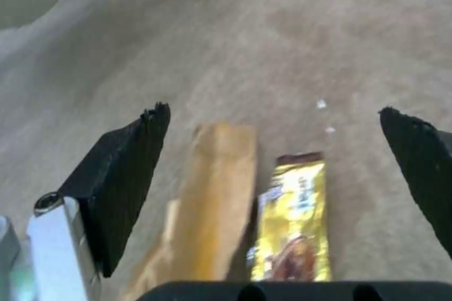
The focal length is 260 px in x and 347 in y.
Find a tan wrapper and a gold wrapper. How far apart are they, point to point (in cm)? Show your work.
Tan wrapper: pixel (197, 244), depth ≈ 21.2 cm
Gold wrapper: pixel (292, 246), depth ≈ 23.3 cm
Difference in the image plane ≈ 8.2 cm
Depth difference = 23.3 − 21.2 = 2.1 cm
Total distance = √(difference in the image plane² + depth difference²) = √(8.2² + 2.1²) = 8.5 cm
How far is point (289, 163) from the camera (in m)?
0.272
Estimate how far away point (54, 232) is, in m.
0.064
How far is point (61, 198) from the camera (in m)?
0.070
